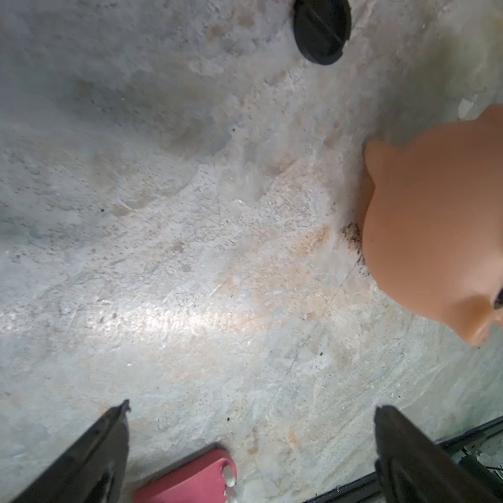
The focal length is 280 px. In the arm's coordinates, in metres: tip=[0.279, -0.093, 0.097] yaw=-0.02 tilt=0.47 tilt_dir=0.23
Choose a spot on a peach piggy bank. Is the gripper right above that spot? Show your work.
Peach piggy bank: pixel (478, 208)
Where the gripper would land: (185, 297)
Error right in the picture ≈ 0.127 m
Error up in the picture ≈ 0.053 m
Picture right, in the arm's axes = (cos(yaw), sin(yaw)) = (cos(-0.02), sin(-0.02)) = (1.000, -0.020)
Picture up, in the arm's axes = (-sin(yaw), cos(yaw)) = (0.020, 1.000)
Move = error right × picture right + error up × picture up = 0.127 × (1.000, -0.020) + 0.053 × (0.020, 1.000) = (0.128, 0.050) m
New position = tip + move = (0.279, -0.093) + (0.128, 0.050) = (0.407, -0.043) m
Distance to move = √(0.128² + 0.050²) = 0.137 m
Lined up (within 0.02 m)? 0.137 ≥ 0.02, so no
